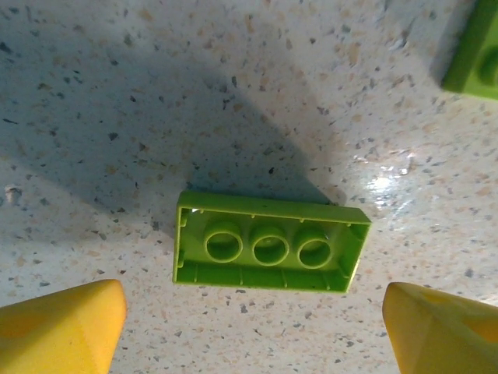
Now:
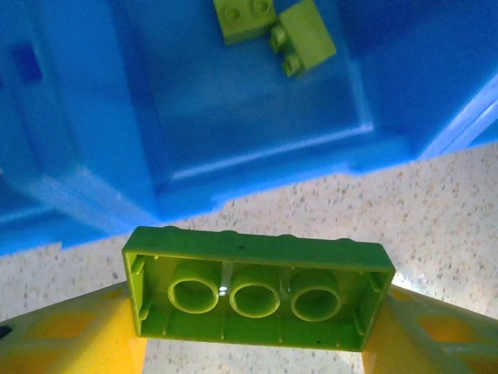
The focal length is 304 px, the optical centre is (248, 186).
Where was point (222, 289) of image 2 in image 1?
moved
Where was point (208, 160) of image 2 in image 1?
out of view
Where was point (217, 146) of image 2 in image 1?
out of view
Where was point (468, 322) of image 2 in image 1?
on the gripper
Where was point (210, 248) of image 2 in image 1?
moved
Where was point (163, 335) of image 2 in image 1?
moved
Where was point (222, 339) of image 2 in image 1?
moved
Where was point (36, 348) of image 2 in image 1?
on the gripper
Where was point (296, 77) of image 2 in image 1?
out of view
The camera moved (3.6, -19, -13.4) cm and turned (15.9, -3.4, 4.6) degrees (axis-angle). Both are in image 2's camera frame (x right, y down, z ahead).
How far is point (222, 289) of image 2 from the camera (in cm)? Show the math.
In image 1: it moved, so can't triangulate
Estimated depth ≈ 8.4 cm
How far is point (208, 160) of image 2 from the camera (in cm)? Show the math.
In image 1: out of view, so can't triangulate
Estimated depth ≈ 19.6 cm
